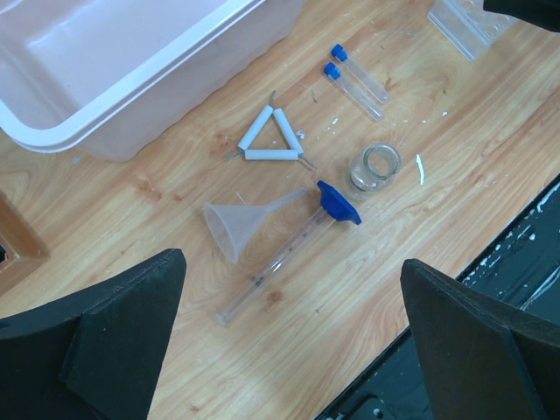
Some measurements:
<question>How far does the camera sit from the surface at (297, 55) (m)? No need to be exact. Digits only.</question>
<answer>0.42</answer>
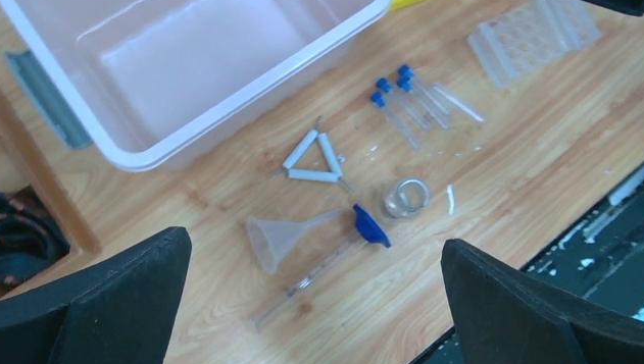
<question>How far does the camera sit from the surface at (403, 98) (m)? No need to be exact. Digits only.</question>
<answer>0.53</answer>
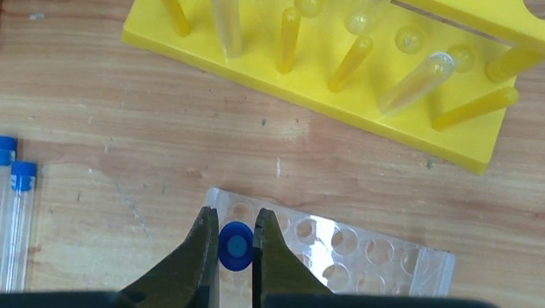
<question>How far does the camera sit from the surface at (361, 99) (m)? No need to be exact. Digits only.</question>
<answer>0.25</answer>
